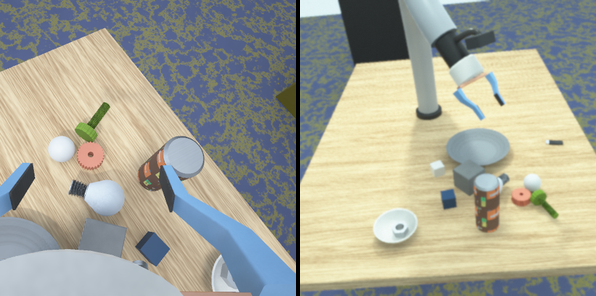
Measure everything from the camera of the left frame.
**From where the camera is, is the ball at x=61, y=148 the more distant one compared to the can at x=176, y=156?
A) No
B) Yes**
B)

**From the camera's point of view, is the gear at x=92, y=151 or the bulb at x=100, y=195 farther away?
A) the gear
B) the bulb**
A)

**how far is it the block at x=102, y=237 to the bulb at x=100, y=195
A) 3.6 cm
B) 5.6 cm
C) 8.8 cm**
B)

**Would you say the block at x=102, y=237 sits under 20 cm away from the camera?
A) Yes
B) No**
B)

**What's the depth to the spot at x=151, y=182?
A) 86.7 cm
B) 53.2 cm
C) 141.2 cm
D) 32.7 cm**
D)

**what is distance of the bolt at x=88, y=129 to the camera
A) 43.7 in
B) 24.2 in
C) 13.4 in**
C)

